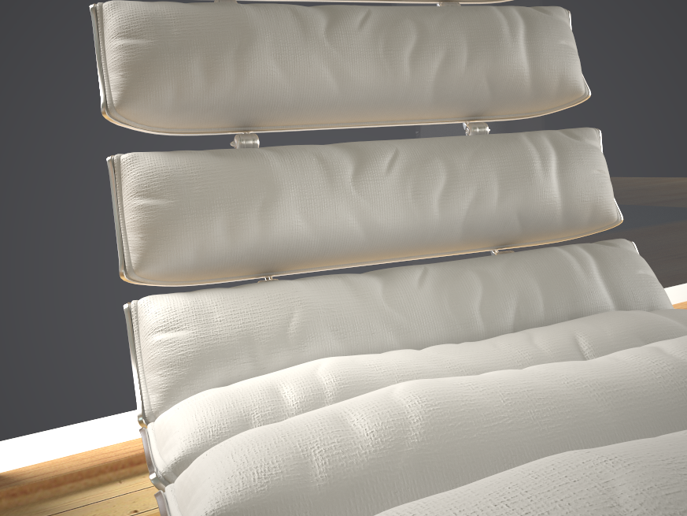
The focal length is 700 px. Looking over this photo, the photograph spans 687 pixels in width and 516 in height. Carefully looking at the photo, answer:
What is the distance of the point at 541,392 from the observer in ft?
1.29

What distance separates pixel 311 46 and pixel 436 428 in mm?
463

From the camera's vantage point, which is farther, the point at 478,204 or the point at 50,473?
the point at 50,473

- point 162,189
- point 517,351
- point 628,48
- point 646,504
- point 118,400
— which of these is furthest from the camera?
point 628,48

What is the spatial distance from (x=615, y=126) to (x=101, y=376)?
1.29 metres

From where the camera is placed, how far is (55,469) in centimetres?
111

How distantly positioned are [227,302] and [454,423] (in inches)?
11.6

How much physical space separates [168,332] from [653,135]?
1.54 m

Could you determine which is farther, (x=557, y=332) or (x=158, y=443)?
(x=557, y=332)

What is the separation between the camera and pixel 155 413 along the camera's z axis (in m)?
0.56

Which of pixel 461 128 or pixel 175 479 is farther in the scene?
pixel 461 128

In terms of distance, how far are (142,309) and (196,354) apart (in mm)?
77

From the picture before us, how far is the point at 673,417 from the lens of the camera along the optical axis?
0.40 meters

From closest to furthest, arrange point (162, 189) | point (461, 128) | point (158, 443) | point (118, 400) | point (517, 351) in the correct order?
point (158, 443) → point (517, 351) → point (162, 189) → point (118, 400) → point (461, 128)

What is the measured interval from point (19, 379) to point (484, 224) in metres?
0.76

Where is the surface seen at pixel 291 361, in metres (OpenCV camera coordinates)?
(-0.04, 0.09, 0.59)

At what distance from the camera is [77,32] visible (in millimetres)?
1060

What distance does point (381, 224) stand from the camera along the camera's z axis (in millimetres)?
695

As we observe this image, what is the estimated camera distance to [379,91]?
744 mm

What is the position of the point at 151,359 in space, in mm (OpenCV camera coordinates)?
(-160, 85, 583)

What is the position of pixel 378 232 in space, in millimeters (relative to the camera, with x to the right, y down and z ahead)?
(35, -26, 699)

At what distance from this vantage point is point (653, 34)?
1.72 metres

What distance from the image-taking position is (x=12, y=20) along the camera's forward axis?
1.01 m
